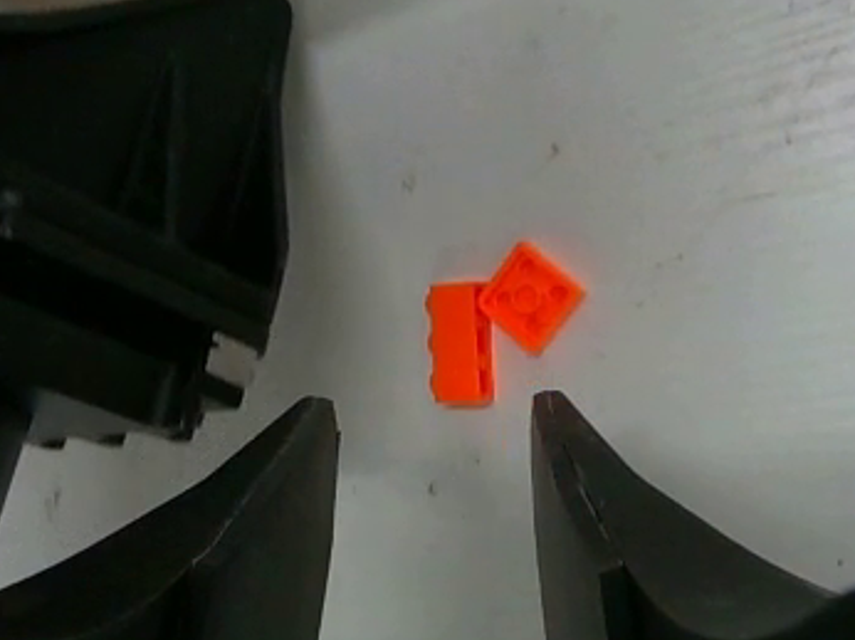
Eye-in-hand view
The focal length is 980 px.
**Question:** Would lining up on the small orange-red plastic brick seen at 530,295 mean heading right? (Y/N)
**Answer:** Y

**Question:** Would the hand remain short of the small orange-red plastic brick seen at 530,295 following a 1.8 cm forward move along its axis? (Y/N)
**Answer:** Y

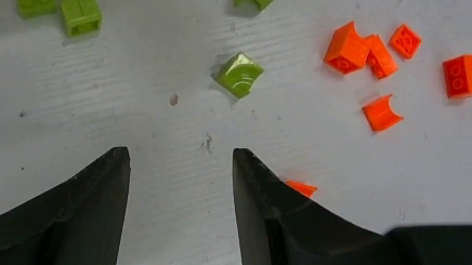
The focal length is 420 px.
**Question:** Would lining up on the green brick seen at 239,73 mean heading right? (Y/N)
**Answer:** Y

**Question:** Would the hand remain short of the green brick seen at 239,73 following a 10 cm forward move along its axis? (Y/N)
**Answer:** N

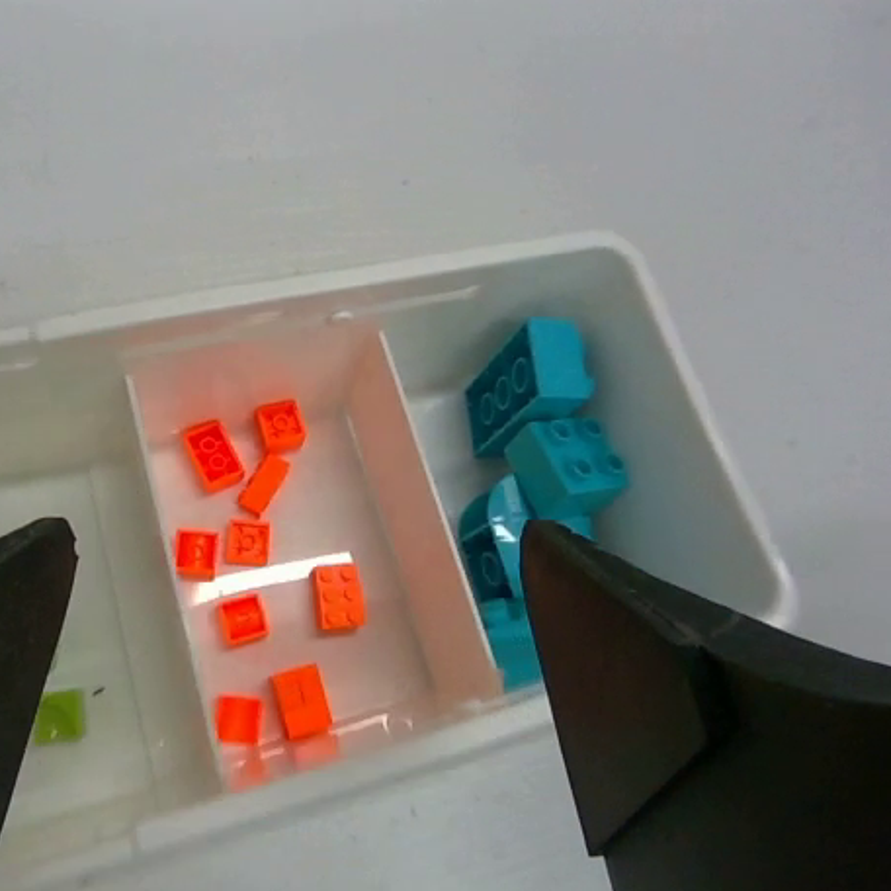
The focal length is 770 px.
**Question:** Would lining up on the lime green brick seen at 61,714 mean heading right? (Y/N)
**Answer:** N

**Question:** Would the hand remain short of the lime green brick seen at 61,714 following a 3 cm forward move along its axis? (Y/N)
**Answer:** N

